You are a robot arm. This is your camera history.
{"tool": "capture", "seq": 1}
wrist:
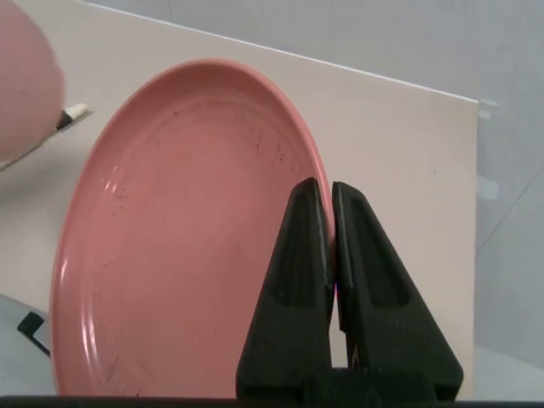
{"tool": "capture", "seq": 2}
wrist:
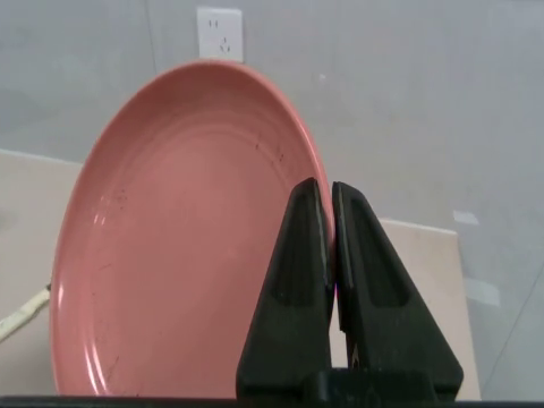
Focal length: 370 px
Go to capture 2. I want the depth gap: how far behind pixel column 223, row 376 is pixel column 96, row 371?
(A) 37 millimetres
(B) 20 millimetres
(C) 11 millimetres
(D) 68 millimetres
(A) 37 millimetres

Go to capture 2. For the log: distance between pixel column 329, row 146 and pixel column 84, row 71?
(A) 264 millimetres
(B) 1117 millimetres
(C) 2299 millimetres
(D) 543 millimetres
(D) 543 millimetres

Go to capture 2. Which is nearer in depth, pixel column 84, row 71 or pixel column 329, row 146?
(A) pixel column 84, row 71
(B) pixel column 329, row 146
(B) pixel column 329, row 146

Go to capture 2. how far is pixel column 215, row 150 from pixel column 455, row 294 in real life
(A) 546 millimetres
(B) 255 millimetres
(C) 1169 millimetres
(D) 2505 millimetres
(A) 546 millimetres

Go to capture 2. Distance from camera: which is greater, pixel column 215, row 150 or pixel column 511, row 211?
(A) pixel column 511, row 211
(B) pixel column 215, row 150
(A) pixel column 511, row 211

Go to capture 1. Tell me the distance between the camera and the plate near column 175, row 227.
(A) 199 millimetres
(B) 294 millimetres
(A) 199 millimetres

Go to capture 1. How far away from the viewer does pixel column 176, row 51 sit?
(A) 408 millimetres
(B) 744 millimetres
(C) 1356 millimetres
(B) 744 millimetres

